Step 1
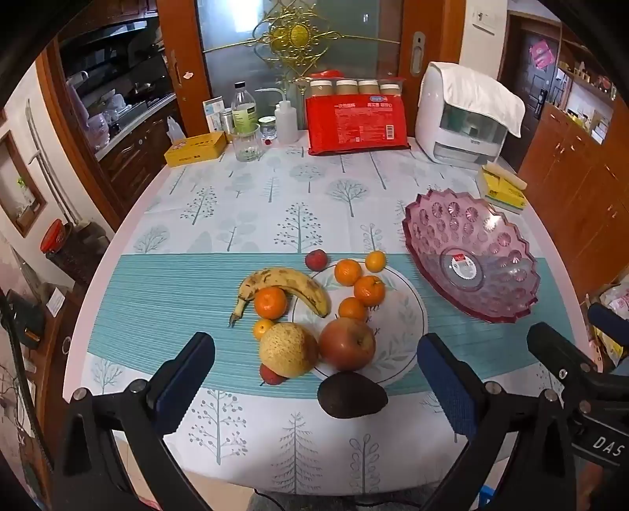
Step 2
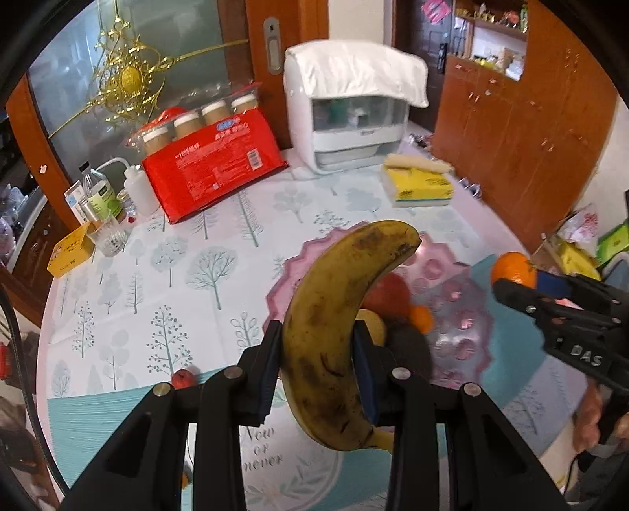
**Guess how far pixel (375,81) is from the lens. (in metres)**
around 0.341 metres

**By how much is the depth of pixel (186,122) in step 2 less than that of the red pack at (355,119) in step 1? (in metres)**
0.157 metres

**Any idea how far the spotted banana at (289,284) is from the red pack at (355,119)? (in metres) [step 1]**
around 0.458 metres

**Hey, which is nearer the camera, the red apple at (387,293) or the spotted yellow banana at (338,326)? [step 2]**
the spotted yellow banana

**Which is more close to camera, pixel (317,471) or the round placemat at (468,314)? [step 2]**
pixel (317,471)

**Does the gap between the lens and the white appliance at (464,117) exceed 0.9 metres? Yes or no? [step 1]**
no

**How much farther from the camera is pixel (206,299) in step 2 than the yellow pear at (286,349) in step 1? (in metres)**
0.106 metres

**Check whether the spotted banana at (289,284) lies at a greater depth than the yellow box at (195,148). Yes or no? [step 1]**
no

